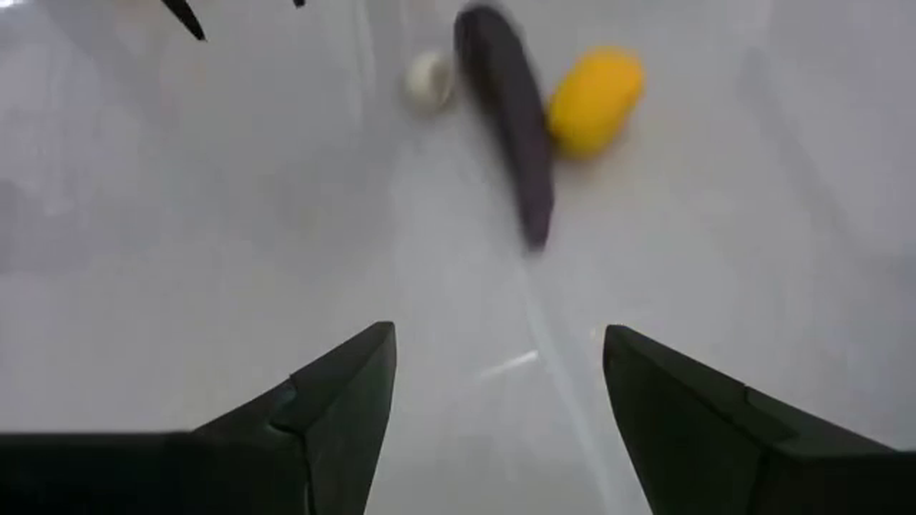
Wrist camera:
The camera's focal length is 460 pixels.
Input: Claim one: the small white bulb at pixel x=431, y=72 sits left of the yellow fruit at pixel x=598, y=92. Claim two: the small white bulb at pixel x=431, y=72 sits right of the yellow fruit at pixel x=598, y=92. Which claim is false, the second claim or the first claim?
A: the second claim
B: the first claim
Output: A
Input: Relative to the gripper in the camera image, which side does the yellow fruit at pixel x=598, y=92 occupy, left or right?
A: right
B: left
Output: A
